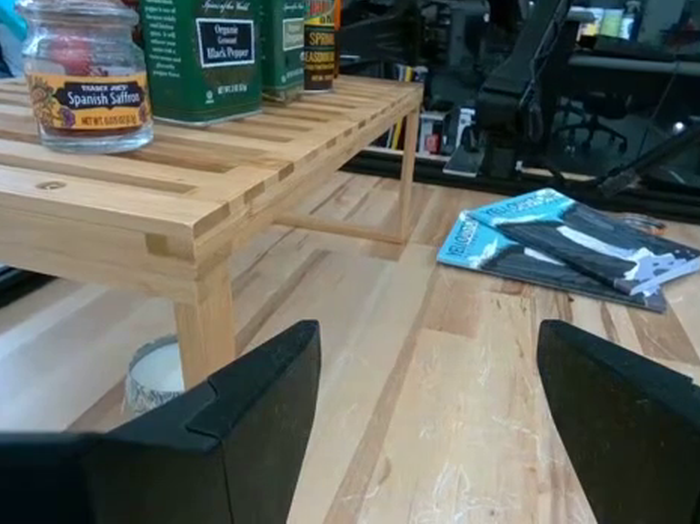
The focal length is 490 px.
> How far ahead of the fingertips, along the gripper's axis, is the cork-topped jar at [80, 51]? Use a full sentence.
In the gripper's forward direction, the gap from the tips to the cork-topped jar at [80, 51] measures 0.091 m.
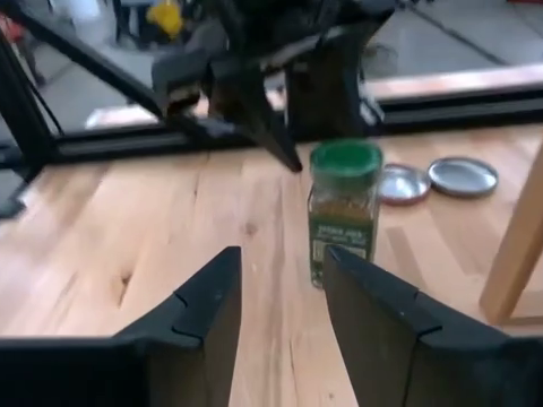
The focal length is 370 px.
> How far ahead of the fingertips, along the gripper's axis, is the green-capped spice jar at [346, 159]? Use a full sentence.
In the gripper's forward direction, the gap from the tips to the green-capped spice jar at [346, 159] measures 0.122 m.
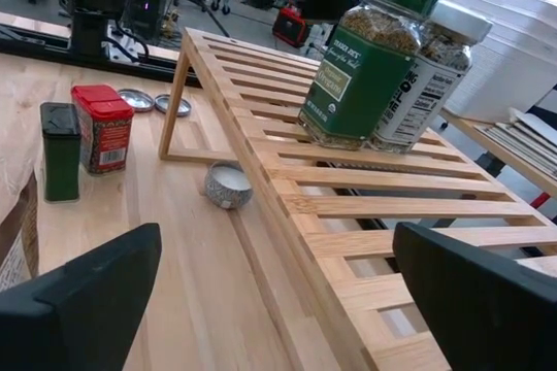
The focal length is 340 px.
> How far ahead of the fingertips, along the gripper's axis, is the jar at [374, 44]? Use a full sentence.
In the gripper's forward direction, the gap from the tips to the jar at [374, 44] measures 0.120 m.
